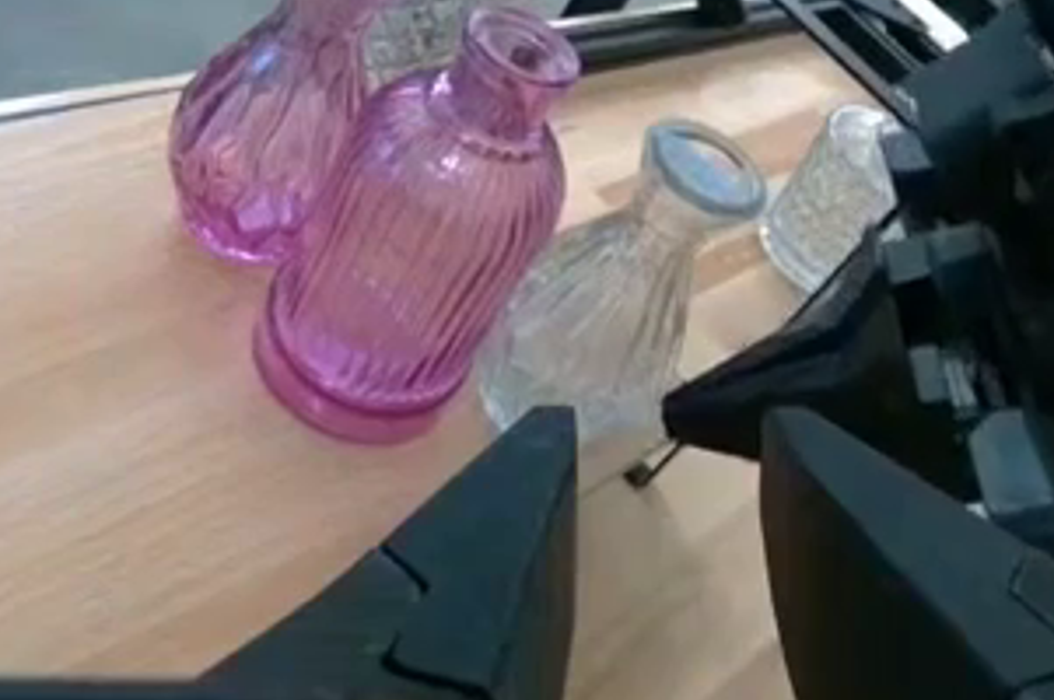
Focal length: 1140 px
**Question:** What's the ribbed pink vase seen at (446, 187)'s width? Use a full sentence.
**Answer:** From the image, the width of the ribbed pink vase seen at (446, 187) is estimated at 58 millimetres.

